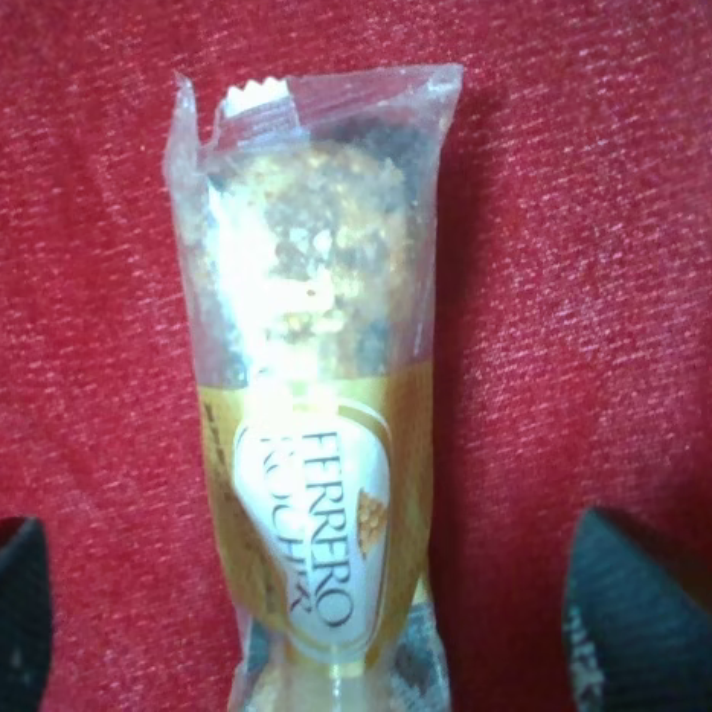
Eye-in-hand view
**Question:** how far ahead of the gripper tips is the Ferrero Rocher packet at (314, 409) along its axis
[meters] Digits only.
**Answer:** 0.018

**Question:** how far sideways is the Ferrero Rocher packet at (314, 409) from the tool tip
[meters] Digits only. Use signs: + is right.
**Answer:** +0.002

**Question:** How much do I need to move up or down, in my own frame, to center the gripper on the Ferrero Rocher packet at (314, 409) (meters)? Digits only. Count down as positive.
**Answer:** -0.016

